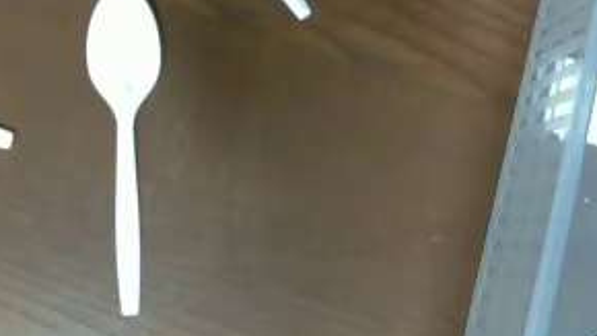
camera to the spot at [595, 110] longer than camera to the spot at [77, 248]? Answer: yes
Where along the depth axis is the spot at [501, 283], counting from the camera? Answer: 33.9 cm
Estimate the distance from the camera to the spot at [478, 77]. Answer: 38.3 cm
